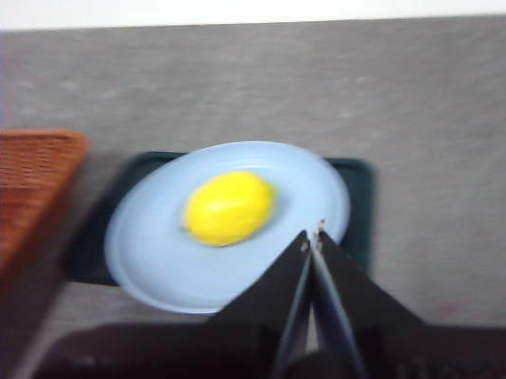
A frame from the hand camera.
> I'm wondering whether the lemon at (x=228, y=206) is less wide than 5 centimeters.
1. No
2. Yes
1.
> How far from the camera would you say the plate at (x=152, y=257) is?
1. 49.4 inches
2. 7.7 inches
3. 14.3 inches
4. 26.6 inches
3.
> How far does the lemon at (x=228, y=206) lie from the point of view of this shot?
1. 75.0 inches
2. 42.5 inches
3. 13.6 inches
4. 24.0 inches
3.
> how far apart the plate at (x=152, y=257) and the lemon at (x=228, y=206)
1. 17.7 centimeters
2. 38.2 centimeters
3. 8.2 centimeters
3.
